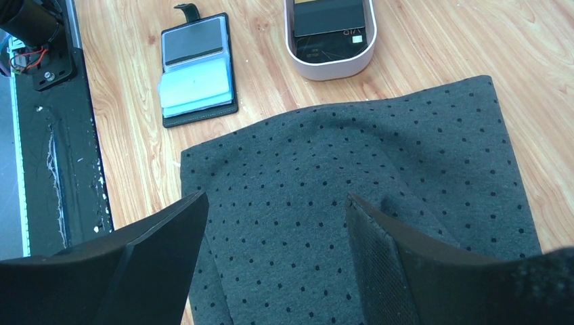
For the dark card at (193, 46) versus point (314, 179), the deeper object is the dark card at (193, 46).
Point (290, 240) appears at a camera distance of 27.2 cm.
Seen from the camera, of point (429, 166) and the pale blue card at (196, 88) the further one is the pale blue card at (196, 88).
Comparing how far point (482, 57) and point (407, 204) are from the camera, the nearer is point (407, 204).
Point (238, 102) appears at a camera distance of 37.7 cm.
